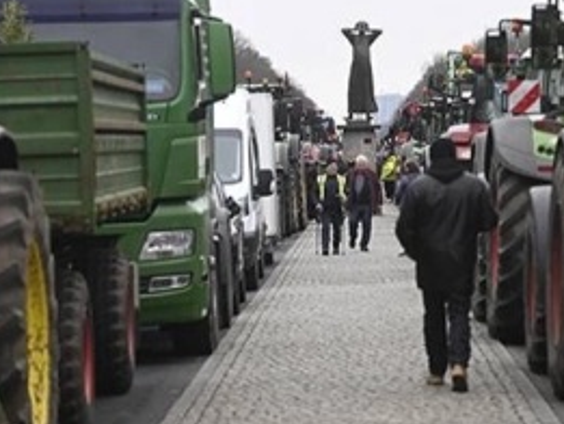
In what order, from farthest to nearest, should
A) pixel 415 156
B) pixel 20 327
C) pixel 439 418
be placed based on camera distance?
pixel 415 156 → pixel 439 418 → pixel 20 327

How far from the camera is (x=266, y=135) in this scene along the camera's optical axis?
38570 mm

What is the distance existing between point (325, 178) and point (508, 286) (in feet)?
73.3

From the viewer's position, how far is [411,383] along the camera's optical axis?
686 inches

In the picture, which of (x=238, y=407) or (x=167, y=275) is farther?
(x=167, y=275)

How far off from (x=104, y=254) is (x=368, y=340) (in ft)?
19.0

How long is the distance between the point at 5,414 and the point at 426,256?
7.22 metres

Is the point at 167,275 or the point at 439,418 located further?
the point at 167,275

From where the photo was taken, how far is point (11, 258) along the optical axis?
10363 millimetres

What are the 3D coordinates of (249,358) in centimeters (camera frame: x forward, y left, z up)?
(2004, 27, -120)

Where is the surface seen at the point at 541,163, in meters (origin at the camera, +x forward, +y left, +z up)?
(18.53, -1.98, 0.37)

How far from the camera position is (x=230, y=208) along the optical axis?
80.9 feet

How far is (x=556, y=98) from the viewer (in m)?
20.8

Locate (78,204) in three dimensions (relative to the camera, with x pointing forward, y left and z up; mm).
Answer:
(13870, 1153, 43)

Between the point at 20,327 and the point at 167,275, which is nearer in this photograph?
the point at 20,327

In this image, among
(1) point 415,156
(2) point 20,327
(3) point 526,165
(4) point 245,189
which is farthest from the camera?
(1) point 415,156

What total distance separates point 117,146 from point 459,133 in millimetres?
14887

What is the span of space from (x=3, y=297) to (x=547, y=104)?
39.6 ft

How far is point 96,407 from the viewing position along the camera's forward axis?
16363mm

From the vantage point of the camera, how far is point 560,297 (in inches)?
603

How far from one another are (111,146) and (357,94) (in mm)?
40019

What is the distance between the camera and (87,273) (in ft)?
52.2

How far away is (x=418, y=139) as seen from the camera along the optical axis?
55.7 meters
